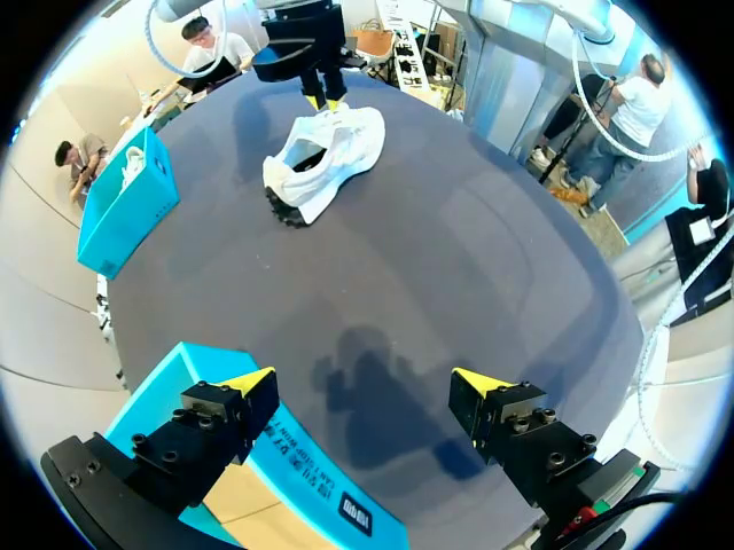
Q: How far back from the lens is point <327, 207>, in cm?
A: That's 39.0 centimeters.
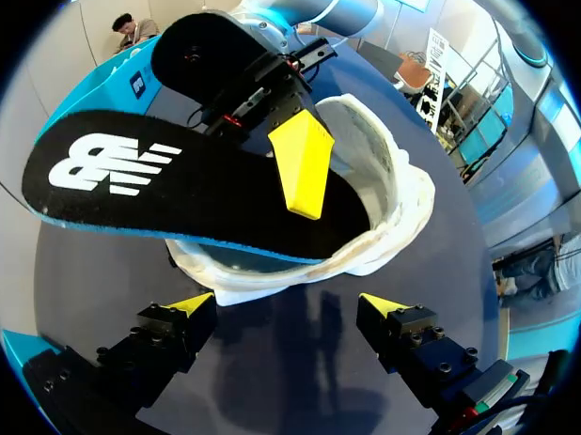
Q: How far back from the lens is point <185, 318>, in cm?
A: That's 6.6 centimeters.
